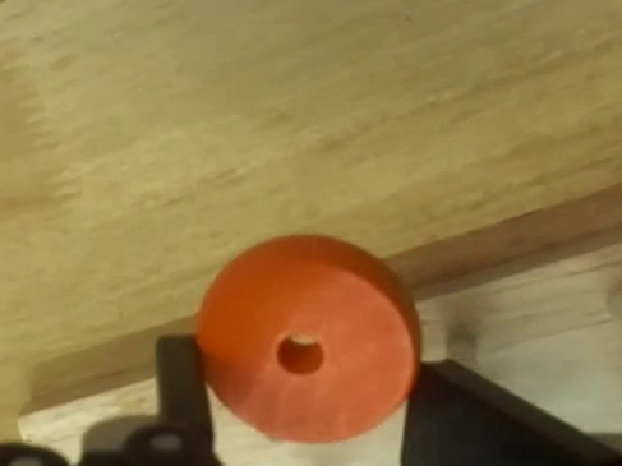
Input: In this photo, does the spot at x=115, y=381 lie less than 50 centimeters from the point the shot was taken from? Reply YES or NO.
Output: YES
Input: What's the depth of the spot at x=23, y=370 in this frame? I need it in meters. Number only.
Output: 0.235
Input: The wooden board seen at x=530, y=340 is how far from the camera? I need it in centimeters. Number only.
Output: 21.1
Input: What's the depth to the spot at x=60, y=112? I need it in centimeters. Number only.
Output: 21.9
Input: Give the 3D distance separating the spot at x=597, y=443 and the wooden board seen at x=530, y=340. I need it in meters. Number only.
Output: 0.079
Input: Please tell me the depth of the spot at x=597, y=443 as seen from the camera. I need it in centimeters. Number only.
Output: 13.3
